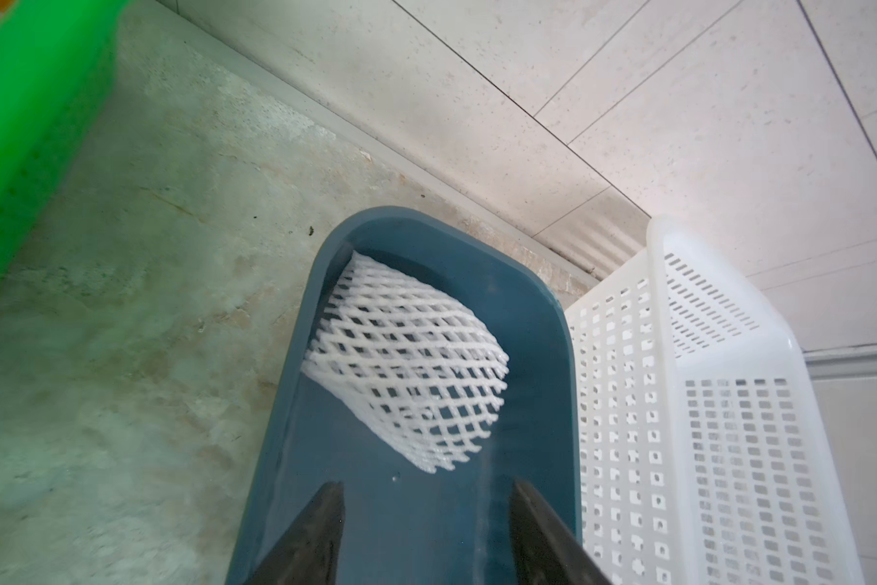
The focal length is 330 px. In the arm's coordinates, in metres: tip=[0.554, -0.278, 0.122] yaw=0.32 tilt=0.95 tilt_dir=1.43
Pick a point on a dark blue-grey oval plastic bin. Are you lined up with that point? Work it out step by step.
Dark blue-grey oval plastic bin: at (322, 284)
Spot straight below the gripper: (334, 462)
Offset right in the image ≈ -0.029 m
Offset up in the image ≈ 0.066 m
Image right, in the arm's axes = (cos(yaw), sin(yaw)) = (cos(0.32), sin(0.32)) = (0.949, 0.315)
Image up, in the arm's axes = (-sin(yaw), cos(yaw)) = (-0.315, 0.949)
Move = offset right × image right + offset up × image up = -0.029 × (0.949, 0.315) + 0.066 × (-0.315, 0.949) = (-0.048, 0.053) m
Goal = tip + move = (0.554, -0.278) + (-0.048, 0.053) = (0.506, -0.225) m
Length of the move = √((-0.048)² + 0.053²) = 0.072 m
Lined up (within 0.02 m)? 0.072 ≥ 0.02, so no
